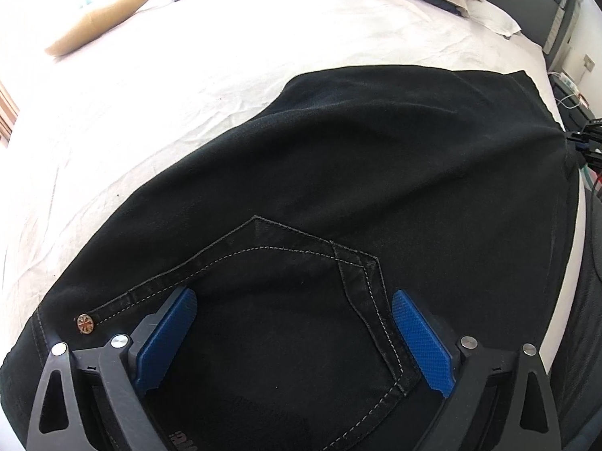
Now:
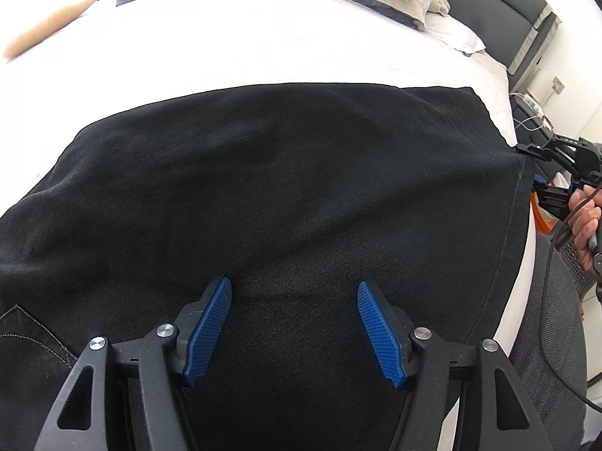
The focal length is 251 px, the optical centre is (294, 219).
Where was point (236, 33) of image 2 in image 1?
[342, 29]
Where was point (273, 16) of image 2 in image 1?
[357, 13]
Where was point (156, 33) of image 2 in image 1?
[266, 25]
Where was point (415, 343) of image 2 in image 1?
on the gripper
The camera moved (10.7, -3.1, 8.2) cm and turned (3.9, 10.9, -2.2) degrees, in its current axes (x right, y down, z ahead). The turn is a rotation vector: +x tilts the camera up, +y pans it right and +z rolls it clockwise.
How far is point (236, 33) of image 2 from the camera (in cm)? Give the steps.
In image 1: (342, 29)
Lens distortion: too large to triangulate
Depth by eye ≈ 26.7 cm
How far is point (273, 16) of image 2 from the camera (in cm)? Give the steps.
In image 1: (357, 13)
Lens distortion: too large to triangulate
Depth by eye ≈ 33.8 cm
